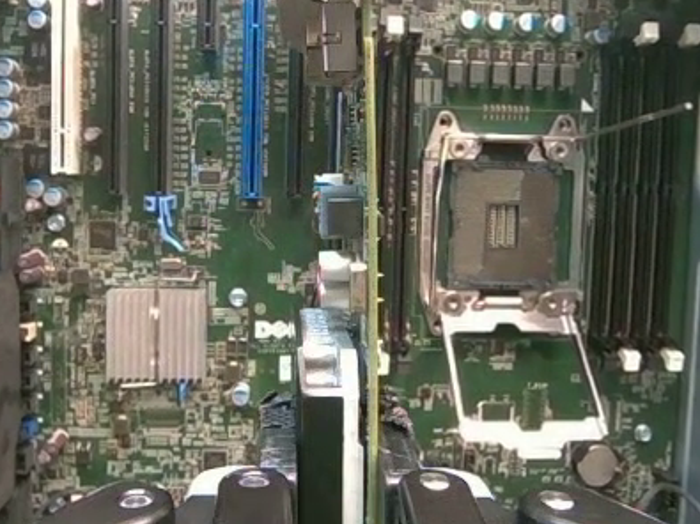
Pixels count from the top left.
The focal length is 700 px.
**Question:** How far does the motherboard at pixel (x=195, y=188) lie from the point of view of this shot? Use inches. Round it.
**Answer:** ~12 inches.

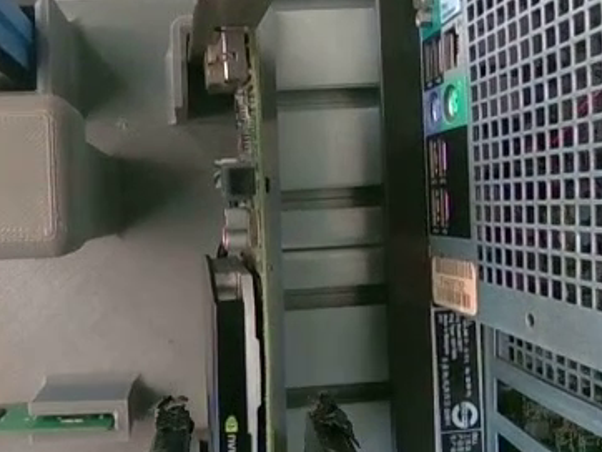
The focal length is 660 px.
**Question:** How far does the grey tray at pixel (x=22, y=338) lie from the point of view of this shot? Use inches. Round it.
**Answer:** ~10 inches.

